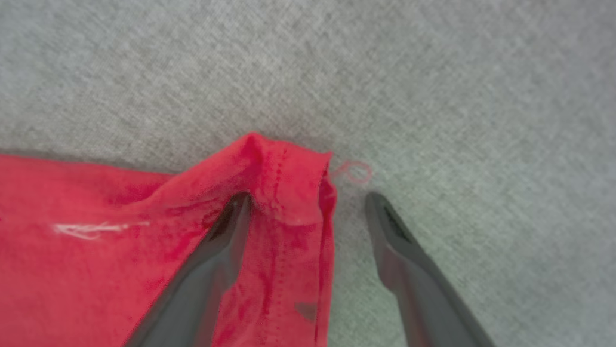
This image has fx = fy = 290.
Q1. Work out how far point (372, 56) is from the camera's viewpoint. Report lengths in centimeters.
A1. Depth: 8.6 centimeters.

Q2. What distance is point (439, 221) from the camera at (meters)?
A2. I'd say 0.100 meters.

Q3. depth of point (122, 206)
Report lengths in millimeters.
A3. Estimated at 88 millimeters.

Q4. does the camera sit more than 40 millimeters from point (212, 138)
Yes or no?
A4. yes

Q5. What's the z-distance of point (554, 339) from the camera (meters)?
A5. Depth: 0.121 meters.

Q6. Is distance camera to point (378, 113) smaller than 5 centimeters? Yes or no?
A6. no

